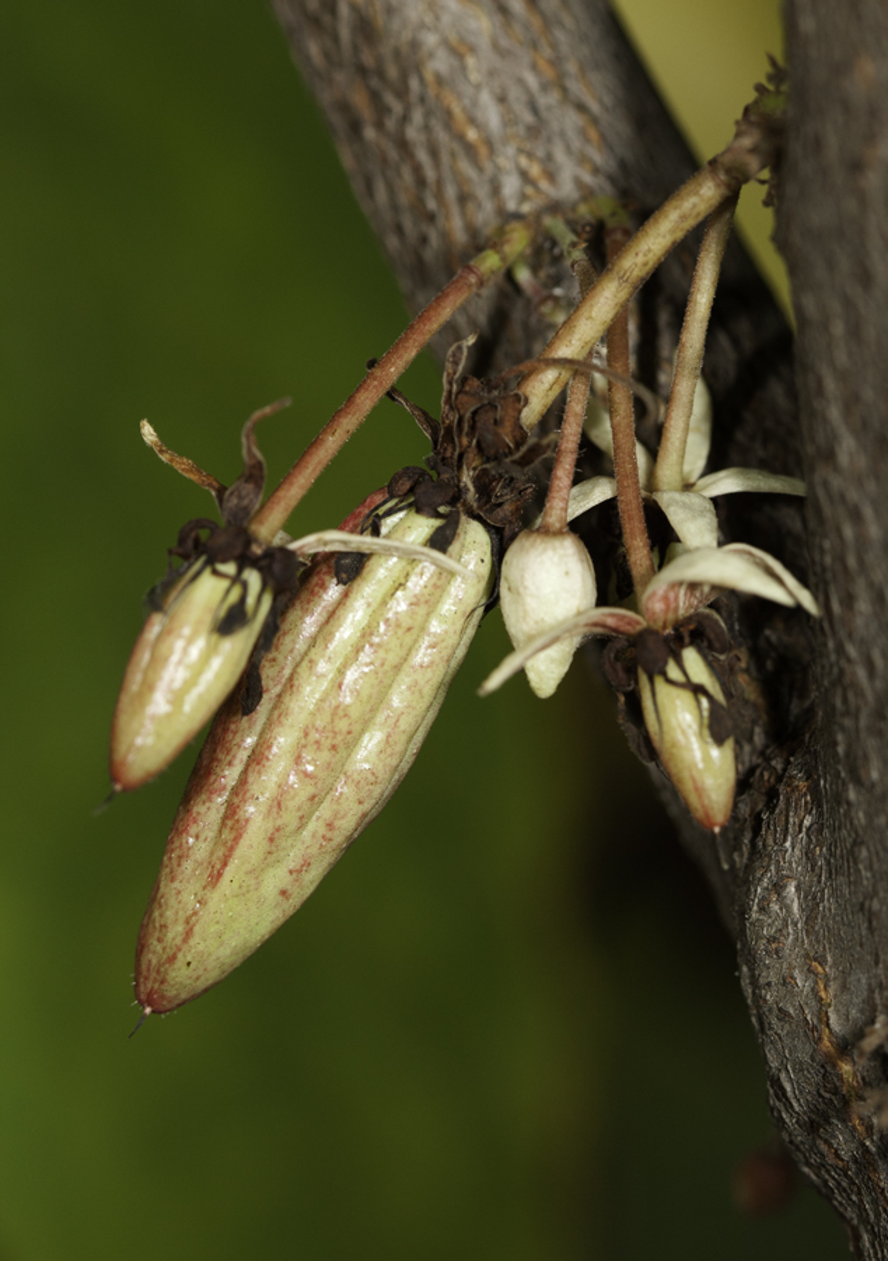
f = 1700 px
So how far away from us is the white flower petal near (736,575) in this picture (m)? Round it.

It's about 0.07 m away.

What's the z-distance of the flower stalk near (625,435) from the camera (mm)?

73 mm from the camera.

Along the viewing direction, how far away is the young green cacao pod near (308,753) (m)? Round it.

I'd say 0.08 m.

